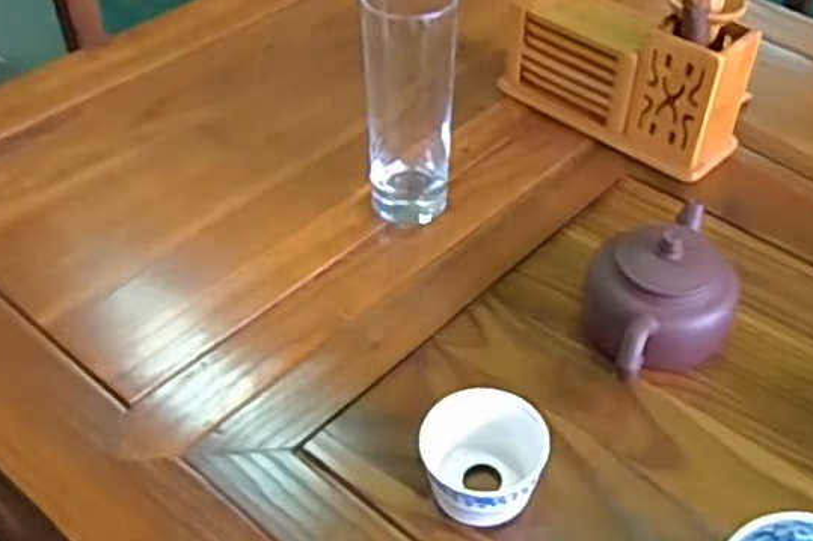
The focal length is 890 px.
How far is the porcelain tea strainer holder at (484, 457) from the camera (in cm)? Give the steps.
Endpoints: (484, 387), (484, 529)
Actual size ≈ 7.5 cm
Size in the image = 529 − 387 = 142 px
Distance from the camera = focal length × actual size / size in the image = 890 × 7.5 / 142 = 47.0 cm
